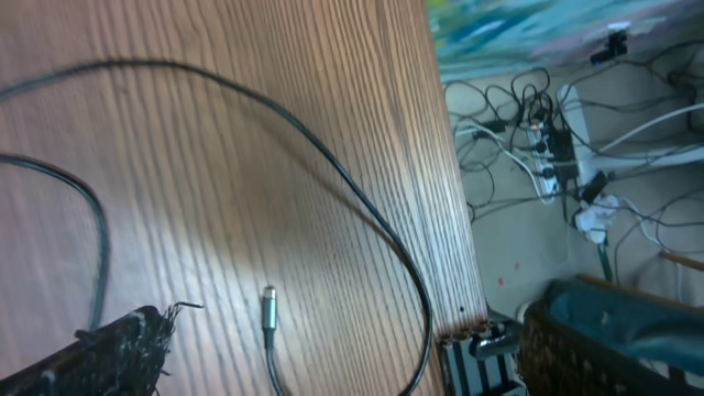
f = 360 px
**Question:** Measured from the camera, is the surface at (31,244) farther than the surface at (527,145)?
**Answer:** no

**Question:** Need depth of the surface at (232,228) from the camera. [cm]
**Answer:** 26.8

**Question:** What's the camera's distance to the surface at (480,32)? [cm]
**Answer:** 78.6

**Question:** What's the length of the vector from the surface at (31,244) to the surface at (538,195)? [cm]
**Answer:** 141.2

